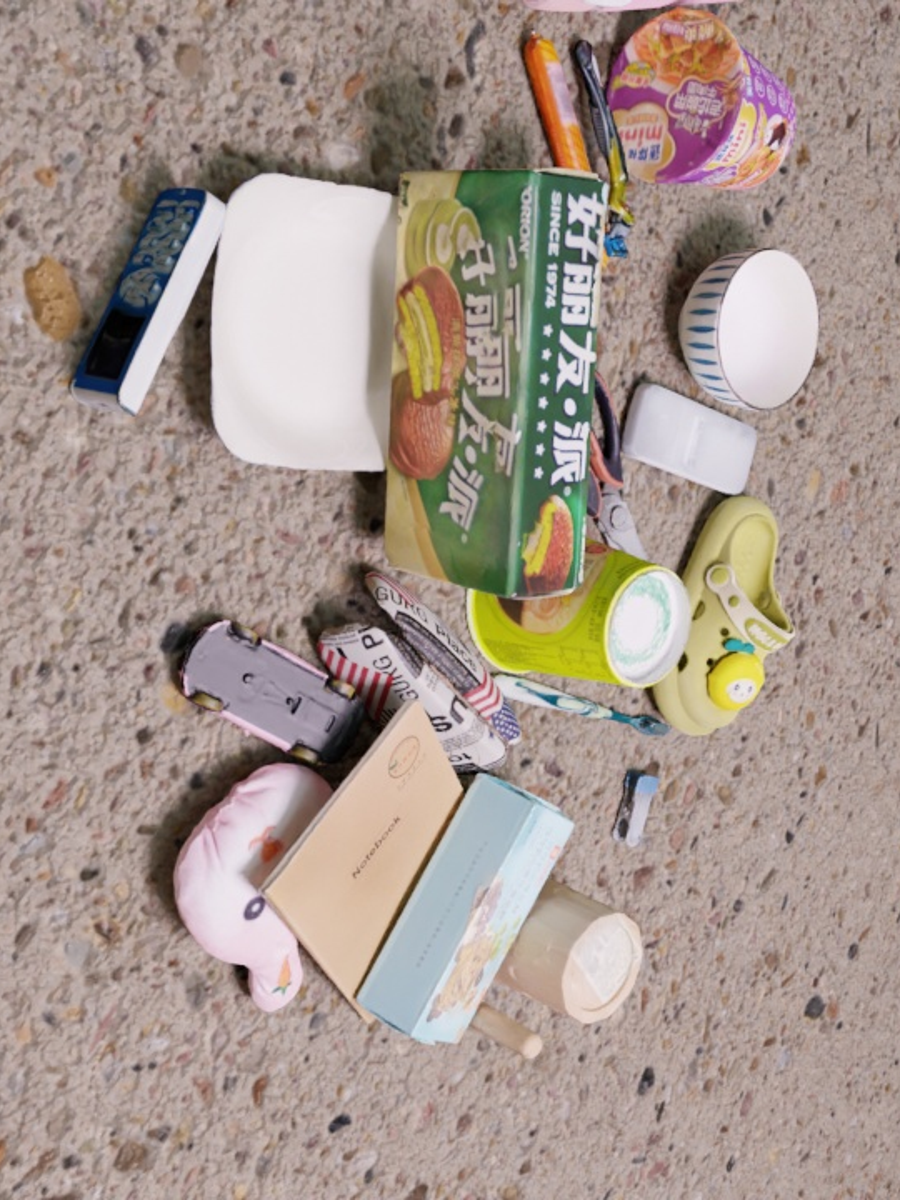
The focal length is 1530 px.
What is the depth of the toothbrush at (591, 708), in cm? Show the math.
Opposite edges: (494, 682), (667, 734)
Real size across the line of sight ≈ 13.1 cm
Size in the image = sqrt((667 - 494)^2 + (734 - 682)^2) = 181 px
Distance from the camera = focal length * real size / size in the image = 1530 * 13.1 / 181 = 110.7 cm
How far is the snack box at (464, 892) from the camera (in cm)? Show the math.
Opposite edges: (529, 793), (401, 1032)
Real size across the line of sight ≈ 18.1 cm
Size in the image = sqrt((529 - 401)^2 + (1032 - 793)^2) = 271 px
Distance from the camera = focal length * real size / size in the image = 1530 * 18.1 / 271 = 102.2 cm
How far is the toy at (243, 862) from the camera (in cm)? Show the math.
Opposite edges: (296, 762), (258, 1008)
Real size across the line of sight ≈ 15.1 cm
Size in the image = sqrt((296 - 258)^2 + (1008 - 762)^2) = 249 px
Distance from the camera = focal length * real size / size in the image = 1530 * 15.1 / 249 = 92.8 cm
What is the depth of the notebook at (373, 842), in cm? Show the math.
Opposite edges: (418, 702), (313, 961)
Real size across the line of sight ≈ 17.8 cm
Size in the image = sqrt((418 - 313)^2 + (961 - 702)^2) = 279 px
Distance from the camera = focal length * real size / size in the image = 1530 * 17.8 / 279 = 97.6 cm
